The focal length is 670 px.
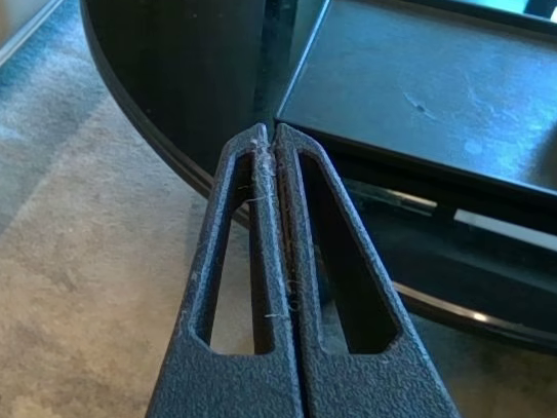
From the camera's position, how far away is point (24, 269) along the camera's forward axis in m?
0.942

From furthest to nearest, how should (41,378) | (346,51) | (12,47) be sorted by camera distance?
1. (12,47)
2. (41,378)
3. (346,51)

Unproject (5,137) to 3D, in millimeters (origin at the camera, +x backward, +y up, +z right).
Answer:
(-1116, 124, -474)

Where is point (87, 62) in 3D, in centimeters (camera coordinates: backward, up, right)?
(-125.8, 28.4, -37.0)

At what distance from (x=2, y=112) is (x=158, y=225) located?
39.0 centimetres

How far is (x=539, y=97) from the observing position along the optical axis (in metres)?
0.607

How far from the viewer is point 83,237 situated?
990mm

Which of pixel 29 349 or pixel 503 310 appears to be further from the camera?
pixel 29 349

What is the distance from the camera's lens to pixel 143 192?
3.477 ft

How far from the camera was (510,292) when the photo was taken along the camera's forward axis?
0.462m

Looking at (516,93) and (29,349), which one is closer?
(516,93)

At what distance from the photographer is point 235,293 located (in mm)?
951

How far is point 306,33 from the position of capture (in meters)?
0.641

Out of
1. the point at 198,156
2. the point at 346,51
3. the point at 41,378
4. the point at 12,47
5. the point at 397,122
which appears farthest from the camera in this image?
the point at 12,47

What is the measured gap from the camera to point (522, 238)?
1.635 feet

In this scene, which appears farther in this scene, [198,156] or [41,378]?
[41,378]

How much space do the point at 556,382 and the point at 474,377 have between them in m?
0.109

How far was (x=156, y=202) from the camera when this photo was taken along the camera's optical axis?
105.0 cm

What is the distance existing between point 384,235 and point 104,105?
83.1cm

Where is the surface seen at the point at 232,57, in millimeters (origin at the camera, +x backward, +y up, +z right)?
(-600, 137, -43)

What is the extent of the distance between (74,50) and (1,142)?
273 millimetres

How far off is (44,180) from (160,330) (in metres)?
0.339

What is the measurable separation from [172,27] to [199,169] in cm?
19.1
